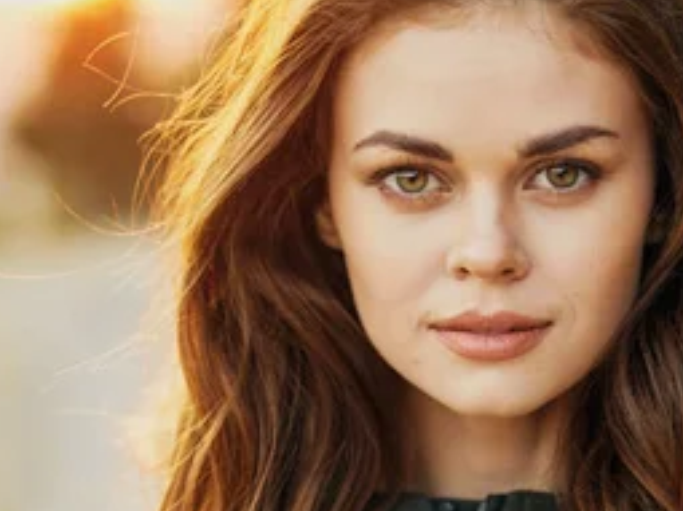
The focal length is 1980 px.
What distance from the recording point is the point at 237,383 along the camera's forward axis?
2231 millimetres

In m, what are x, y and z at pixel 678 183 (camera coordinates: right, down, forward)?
(0.36, -0.08, 2.10)

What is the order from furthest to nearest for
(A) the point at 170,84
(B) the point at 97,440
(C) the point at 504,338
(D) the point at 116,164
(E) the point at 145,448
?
(D) the point at 116,164 → (A) the point at 170,84 → (B) the point at 97,440 → (E) the point at 145,448 → (C) the point at 504,338

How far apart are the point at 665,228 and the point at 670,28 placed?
0.72 feet

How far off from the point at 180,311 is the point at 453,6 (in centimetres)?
51

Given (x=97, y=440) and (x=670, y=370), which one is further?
(x=97, y=440)

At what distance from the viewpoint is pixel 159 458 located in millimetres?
2369

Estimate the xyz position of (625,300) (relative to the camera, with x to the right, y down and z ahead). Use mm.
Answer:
(299, 48, 2078)

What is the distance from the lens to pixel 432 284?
2.02m

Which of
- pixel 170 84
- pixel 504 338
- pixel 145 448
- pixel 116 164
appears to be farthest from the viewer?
pixel 116 164

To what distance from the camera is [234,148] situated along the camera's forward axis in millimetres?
2178

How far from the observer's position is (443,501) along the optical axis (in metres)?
2.13

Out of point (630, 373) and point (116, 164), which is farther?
point (116, 164)

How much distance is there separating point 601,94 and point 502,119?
0.12 m

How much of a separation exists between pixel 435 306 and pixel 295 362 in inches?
11.6

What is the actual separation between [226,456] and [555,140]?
535 millimetres

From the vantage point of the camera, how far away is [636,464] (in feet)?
6.86

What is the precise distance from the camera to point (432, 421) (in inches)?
88.3

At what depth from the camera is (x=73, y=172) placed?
71.2ft

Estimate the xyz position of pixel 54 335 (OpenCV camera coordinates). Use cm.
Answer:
(-173, 49, 1202)

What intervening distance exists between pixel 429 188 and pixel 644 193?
23cm

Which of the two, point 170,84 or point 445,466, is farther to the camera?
point 170,84

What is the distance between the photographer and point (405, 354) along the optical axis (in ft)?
6.80
